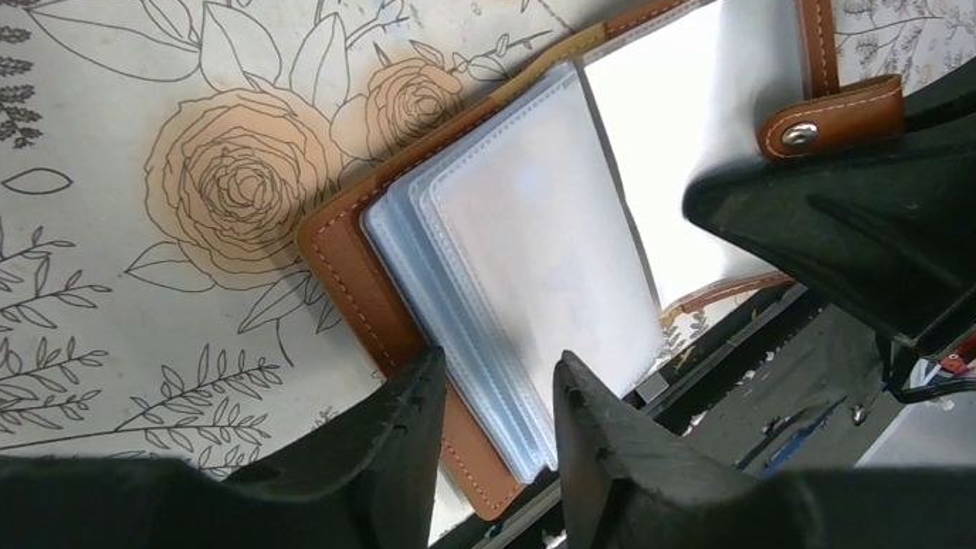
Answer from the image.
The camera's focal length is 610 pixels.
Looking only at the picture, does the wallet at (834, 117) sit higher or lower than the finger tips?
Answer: higher
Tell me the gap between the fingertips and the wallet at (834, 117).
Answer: 116 mm
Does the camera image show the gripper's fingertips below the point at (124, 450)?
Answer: no
